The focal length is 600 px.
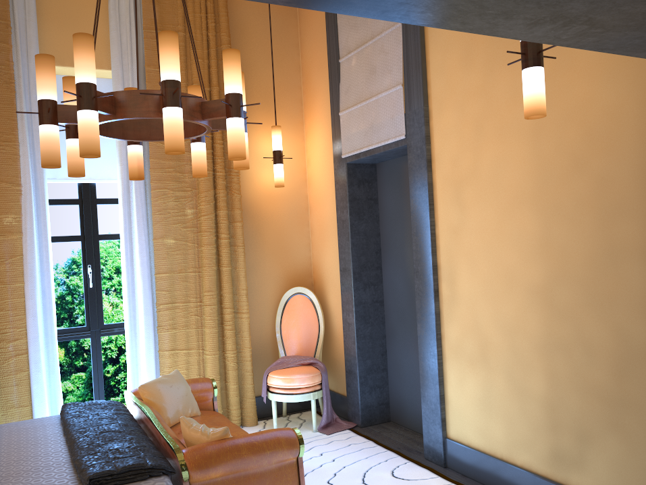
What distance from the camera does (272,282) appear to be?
5414 mm

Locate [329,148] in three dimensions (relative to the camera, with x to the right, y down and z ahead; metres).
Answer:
(0.06, -0.81, 5.19)

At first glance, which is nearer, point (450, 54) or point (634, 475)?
point (634, 475)

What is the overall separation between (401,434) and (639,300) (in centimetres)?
247

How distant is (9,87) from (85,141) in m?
2.27

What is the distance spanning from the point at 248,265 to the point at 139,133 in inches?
84.8

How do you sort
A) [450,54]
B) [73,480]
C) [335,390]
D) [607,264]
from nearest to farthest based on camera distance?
[73,480] < [607,264] < [450,54] < [335,390]

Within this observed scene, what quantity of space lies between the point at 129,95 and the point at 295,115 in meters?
2.89

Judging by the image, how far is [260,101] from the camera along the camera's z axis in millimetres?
5415

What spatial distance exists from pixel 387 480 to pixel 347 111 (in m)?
2.75

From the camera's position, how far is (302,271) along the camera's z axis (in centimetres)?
555

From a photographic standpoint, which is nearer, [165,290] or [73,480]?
[73,480]

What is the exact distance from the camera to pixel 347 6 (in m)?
1.53

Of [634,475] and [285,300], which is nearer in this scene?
[634,475]

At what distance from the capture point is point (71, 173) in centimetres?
321

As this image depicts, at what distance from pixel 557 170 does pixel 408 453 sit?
2286 mm

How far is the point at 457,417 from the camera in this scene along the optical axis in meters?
3.82

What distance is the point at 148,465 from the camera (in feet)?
8.58

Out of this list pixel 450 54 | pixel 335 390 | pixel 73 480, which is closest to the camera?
pixel 73 480

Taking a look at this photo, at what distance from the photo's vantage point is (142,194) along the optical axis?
478 centimetres

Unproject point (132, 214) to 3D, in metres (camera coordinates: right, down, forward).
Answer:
(-1.52, -0.22, 4.79)

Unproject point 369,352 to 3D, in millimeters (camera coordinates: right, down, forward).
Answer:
(384, 903, 4915)

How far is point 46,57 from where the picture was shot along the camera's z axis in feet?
9.35
